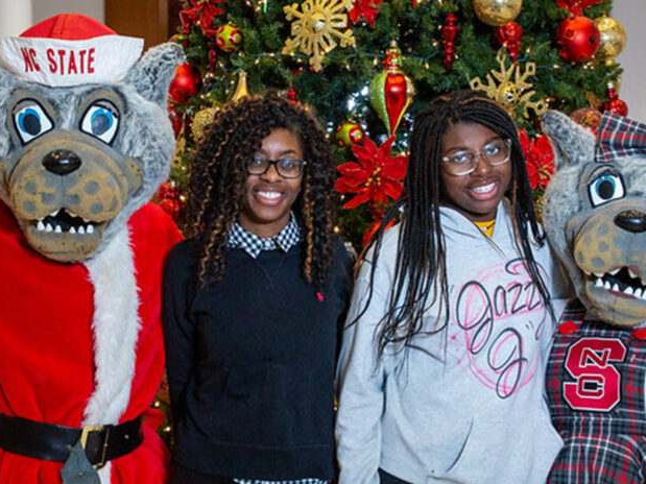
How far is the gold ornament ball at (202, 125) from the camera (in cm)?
245.1
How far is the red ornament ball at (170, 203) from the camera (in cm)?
264.3
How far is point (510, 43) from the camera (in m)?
2.533
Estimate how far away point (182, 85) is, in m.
2.800
